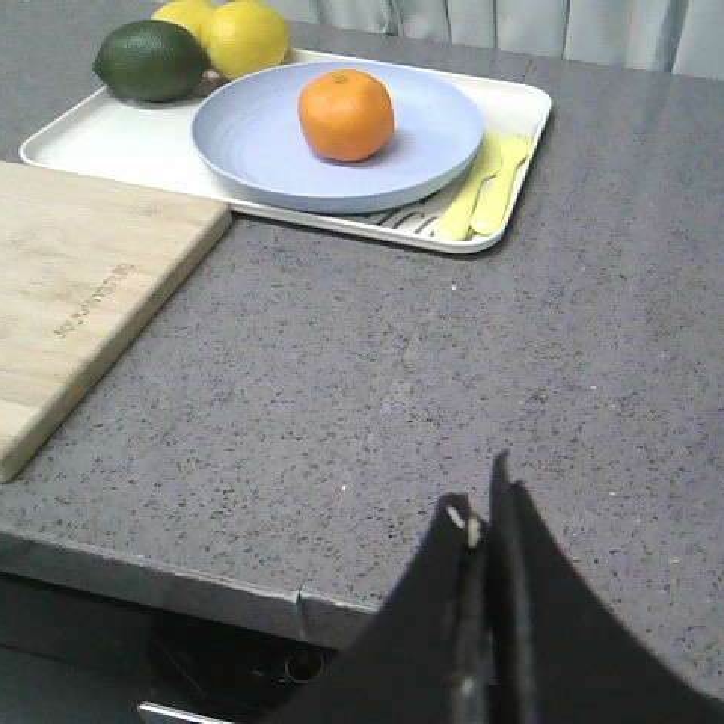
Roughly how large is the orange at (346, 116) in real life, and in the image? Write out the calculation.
Actual size ~ 6.8 cm
Opposite edges: (335, 72), (358, 161)
Size in the image = sqrt((358 - 335)**2 + (161 - 72)**2) = 92 px
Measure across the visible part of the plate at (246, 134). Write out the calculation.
Actual size ~ 22.0 cm
Opposite edges: (192, 137), (481, 137)
Size in the image = 481 - 192 = 289 px
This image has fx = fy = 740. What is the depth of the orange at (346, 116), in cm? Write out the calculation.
Depth = focal length * actual size / size in the image = 740 * 6.8 / 92 = 54.7 cm
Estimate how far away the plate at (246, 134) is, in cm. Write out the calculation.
Depth = focal length * actual size / size in the image = 740 * 22.0 / 289 = 56.3 cm
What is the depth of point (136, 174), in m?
0.568
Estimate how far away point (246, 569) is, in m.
0.338
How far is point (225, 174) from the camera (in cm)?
51.9
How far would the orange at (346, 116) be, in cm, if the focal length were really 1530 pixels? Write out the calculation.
Depth = focal length * actual size / size in the image = 1530 * 6.8 / 92 = 113.1 cm
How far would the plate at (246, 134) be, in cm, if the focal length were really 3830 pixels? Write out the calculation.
Depth = focal length * actual size / size in the image = 3830 * 22.0 / 289 = 291.6 cm
